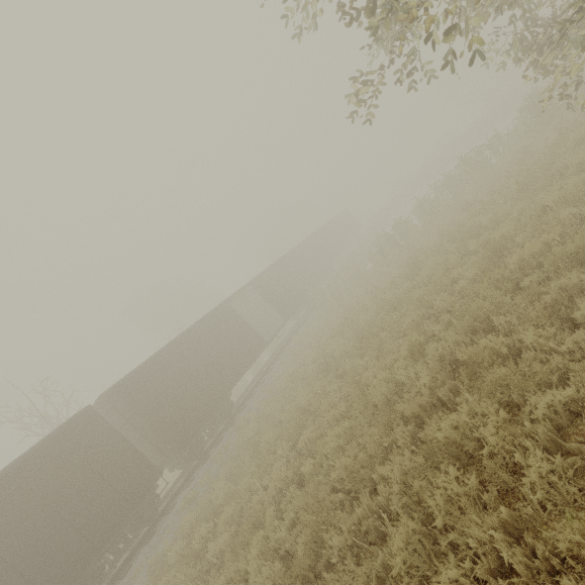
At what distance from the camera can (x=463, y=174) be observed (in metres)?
18.2

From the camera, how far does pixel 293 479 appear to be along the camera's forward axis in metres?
7.15

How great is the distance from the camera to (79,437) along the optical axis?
1078 cm

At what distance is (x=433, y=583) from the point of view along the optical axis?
3.09 meters

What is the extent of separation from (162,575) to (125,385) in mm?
6708

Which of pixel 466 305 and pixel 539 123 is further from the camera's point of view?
pixel 539 123

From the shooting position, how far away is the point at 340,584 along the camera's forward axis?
374cm

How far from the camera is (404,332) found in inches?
347

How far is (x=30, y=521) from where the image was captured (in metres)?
8.94

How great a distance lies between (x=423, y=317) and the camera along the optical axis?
328 inches

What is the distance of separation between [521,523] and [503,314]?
3.72 meters

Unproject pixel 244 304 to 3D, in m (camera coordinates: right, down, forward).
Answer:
(-3.69, 0.98, 24.78)

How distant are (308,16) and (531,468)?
776 cm

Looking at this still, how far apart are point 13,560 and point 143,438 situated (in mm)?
5009

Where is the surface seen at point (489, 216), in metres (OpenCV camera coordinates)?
(6.31, -2.42, 10.06)

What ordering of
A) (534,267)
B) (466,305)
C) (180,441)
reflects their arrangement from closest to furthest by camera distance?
(534,267) < (466,305) < (180,441)

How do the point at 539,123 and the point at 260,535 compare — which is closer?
the point at 260,535

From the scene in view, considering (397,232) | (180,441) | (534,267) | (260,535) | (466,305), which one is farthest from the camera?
(397,232)

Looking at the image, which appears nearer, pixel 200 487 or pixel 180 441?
pixel 200 487

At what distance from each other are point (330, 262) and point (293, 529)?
86.6 feet

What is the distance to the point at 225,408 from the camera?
50.3 ft

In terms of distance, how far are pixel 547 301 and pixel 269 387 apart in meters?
13.0

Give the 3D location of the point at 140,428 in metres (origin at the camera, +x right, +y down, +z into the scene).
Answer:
(-6.17, 5.52, 12.85)
